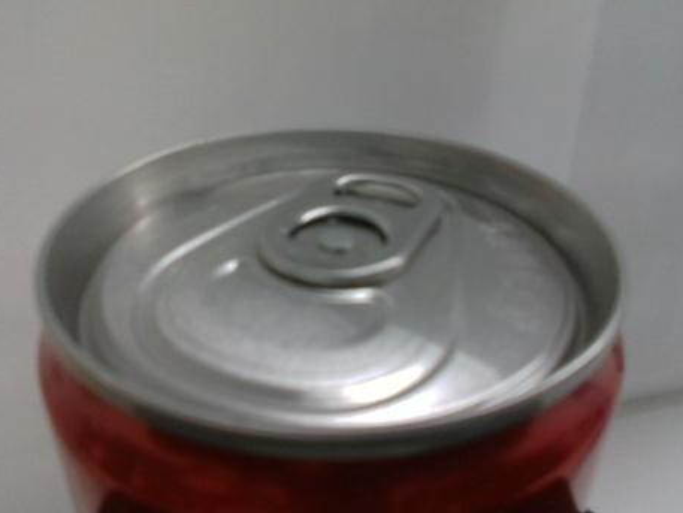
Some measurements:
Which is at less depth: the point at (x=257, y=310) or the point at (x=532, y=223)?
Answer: the point at (x=257, y=310)
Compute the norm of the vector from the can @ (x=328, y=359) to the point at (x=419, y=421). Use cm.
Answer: 2.6 cm
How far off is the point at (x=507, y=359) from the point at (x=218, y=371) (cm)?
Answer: 7.8 cm
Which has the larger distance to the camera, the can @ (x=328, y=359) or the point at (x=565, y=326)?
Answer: the point at (x=565, y=326)
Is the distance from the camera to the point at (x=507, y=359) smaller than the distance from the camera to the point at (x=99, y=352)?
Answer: no
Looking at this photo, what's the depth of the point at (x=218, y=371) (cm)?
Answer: 15.5 cm
